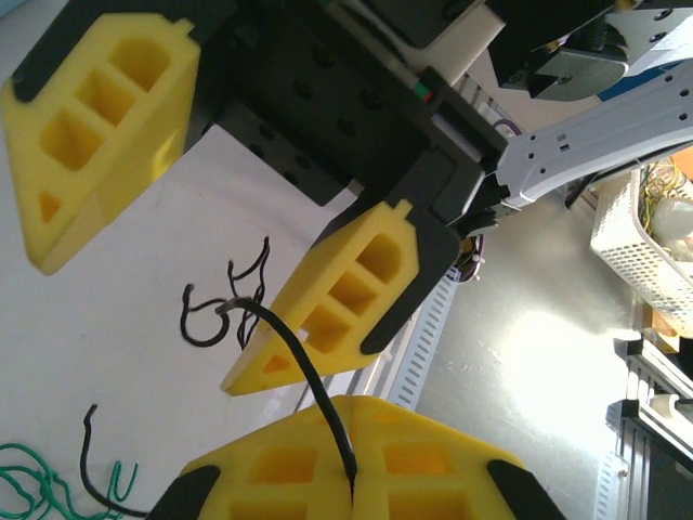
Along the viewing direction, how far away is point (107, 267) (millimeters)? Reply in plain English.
The camera is separated from point (107, 267) by 369mm.
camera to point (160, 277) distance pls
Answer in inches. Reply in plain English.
The distance between the lens and point (160, 277) is 15.3in.
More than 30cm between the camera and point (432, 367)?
Yes.
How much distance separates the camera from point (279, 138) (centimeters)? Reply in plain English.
Point (279, 138) is at a depth of 14.1cm.
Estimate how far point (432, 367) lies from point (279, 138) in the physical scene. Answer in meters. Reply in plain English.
Point (279, 138) and point (432, 367) are 0.435m apart.
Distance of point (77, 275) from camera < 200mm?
No.
